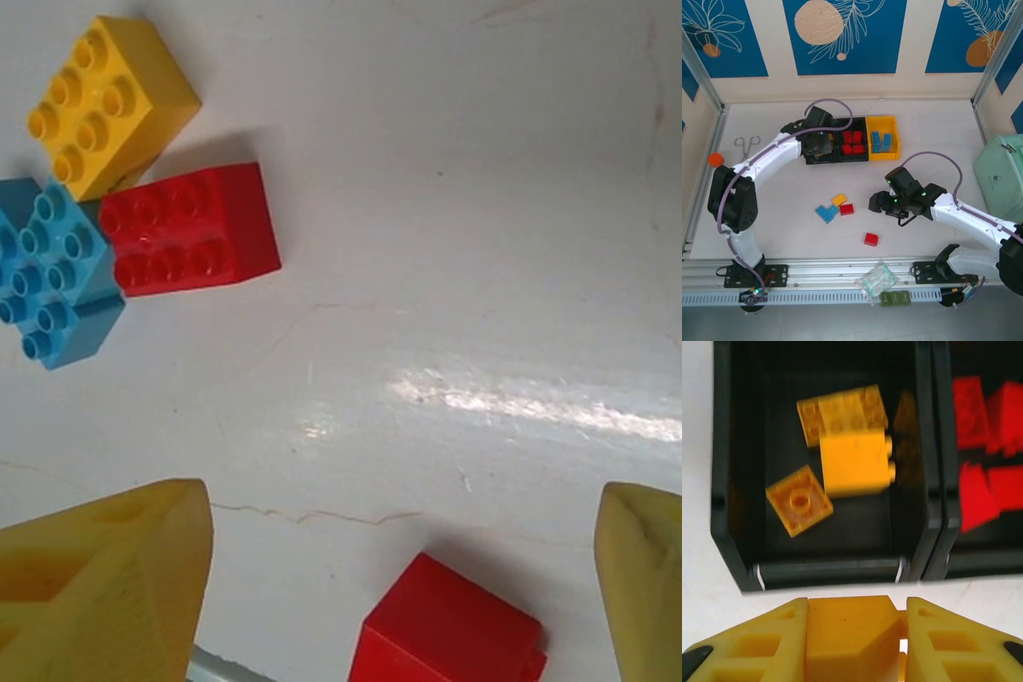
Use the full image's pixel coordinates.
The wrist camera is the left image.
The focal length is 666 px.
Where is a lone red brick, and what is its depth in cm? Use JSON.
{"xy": [449, 640], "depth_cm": 16.6}
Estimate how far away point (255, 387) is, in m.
0.210
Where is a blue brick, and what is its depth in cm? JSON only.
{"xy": [37, 269], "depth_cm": 22.4}
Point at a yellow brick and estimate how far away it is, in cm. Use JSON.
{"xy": [113, 104], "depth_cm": 18.5}
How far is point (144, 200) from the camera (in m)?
0.185
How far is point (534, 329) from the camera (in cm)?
16.0
